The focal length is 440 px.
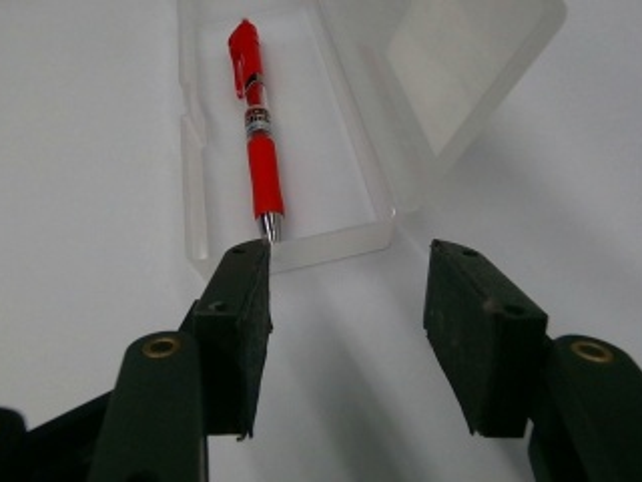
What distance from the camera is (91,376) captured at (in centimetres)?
14.3

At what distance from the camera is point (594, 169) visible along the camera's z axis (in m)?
0.169

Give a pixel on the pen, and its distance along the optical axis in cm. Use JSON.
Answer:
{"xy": [257, 141], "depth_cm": 17.7}

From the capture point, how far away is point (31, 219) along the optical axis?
182 millimetres

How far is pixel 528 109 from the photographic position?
0.189 metres

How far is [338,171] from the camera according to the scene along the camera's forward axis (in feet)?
0.591

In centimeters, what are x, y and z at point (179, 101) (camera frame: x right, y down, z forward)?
(-7.0, -6.9, 21.3)

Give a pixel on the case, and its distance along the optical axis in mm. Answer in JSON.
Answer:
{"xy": [354, 129], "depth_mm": 192}

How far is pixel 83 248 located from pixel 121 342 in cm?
4.8

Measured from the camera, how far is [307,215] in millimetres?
170

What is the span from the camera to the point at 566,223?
0.520ft

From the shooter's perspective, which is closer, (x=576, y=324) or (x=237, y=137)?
(x=576, y=324)

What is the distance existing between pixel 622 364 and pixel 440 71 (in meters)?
0.095

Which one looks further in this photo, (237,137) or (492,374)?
(237,137)

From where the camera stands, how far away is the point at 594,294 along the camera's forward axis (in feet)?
0.472

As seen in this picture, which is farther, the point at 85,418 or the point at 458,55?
the point at 458,55

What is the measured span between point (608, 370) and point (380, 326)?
84 millimetres

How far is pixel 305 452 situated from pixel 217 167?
11.9cm

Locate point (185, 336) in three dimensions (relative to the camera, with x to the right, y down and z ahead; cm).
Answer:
(-2.2, 1.6, 7.1)
